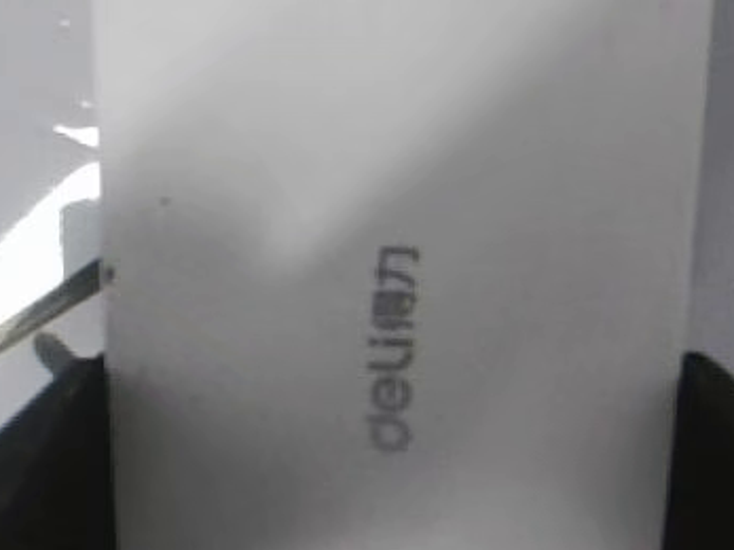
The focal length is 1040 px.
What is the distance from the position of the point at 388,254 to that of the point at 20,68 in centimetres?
7.3

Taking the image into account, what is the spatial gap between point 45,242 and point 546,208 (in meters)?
0.085

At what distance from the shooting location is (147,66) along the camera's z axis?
10.5cm

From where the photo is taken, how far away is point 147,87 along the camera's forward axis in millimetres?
105

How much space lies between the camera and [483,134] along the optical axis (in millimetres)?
105

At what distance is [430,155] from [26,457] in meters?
0.048

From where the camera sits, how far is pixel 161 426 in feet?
0.372

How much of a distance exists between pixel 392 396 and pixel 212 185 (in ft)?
0.097

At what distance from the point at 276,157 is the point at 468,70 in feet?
0.071

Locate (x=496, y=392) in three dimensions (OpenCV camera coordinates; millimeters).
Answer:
(14, 13, 112)

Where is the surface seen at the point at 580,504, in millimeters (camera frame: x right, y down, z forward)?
(24, 25, 116)

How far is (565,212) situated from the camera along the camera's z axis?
0.107 m

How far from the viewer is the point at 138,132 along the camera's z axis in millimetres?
106

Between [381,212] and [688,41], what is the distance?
0.036 m

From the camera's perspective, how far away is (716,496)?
97 mm

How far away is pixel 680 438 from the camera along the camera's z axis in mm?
106

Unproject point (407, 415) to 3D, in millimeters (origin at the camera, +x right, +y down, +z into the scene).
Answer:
(4, 15, 113)

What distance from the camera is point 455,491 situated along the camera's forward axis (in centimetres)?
11.6
